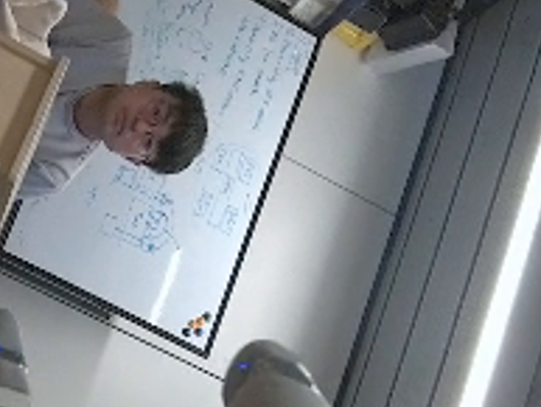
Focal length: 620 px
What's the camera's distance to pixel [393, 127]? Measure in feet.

9.9 ft

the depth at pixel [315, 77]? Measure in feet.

9.5 ft

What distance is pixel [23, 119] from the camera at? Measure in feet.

2.0 ft

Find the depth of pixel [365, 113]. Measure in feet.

9.7 ft

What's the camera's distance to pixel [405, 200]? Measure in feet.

9.7 ft

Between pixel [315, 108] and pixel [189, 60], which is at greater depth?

Pixel [315, 108]

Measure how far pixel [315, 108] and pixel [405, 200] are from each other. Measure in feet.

1.7 ft

